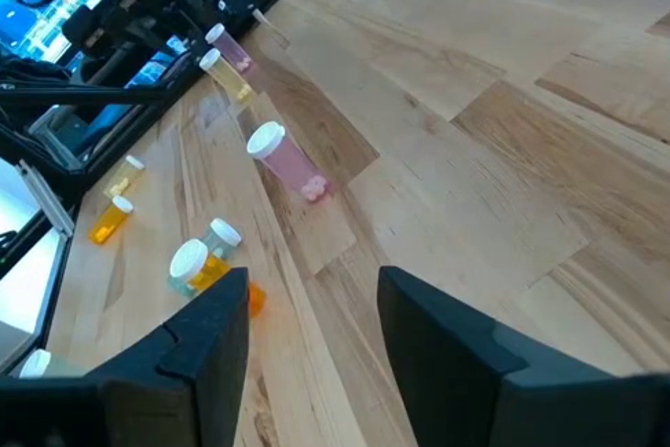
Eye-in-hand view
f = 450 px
The side of the gripper that the pink bottle seen at (271,146) is on is the left.
For the fingertips to be even with the pink bottle seen at (271,146), the arm must advance one hundred eighty-five millimetres.
